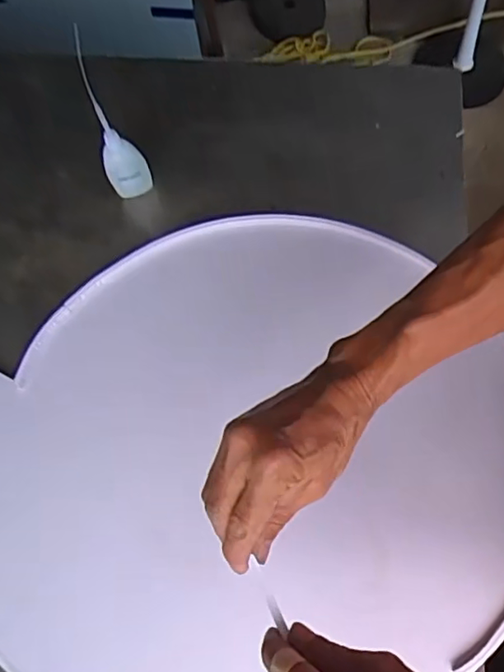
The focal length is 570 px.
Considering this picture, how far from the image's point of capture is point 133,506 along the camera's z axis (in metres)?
0.632

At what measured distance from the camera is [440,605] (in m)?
0.473

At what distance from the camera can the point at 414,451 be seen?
542 mm

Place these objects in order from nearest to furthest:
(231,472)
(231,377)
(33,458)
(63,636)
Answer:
(231,472), (63,636), (33,458), (231,377)

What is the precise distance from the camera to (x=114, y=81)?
2.455ft

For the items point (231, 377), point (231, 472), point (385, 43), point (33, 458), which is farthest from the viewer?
point (385, 43)

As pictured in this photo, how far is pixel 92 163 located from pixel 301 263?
29.6 centimetres

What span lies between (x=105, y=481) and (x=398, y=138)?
0.514 metres

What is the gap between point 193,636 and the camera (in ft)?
1.846

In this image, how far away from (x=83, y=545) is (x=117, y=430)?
0.418 feet

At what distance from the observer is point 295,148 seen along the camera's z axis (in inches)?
29.26

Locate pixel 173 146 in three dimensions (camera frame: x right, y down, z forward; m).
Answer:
(-0.082, -0.211, 0.742)

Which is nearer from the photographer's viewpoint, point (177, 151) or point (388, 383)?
point (388, 383)

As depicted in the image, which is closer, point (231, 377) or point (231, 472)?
point (231, 472)

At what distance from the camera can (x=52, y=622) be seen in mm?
542

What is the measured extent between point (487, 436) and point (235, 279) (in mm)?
327

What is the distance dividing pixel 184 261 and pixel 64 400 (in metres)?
0.195

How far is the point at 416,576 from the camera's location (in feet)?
1.608

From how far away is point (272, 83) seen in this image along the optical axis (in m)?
0.772

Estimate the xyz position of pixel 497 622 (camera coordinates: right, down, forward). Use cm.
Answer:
(22.2, 25.9, 45.7)

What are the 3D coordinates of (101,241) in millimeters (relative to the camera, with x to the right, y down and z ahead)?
(-163, -99, 721)

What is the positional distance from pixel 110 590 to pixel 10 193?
0.465 metres

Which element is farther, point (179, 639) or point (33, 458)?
point (33, 458)
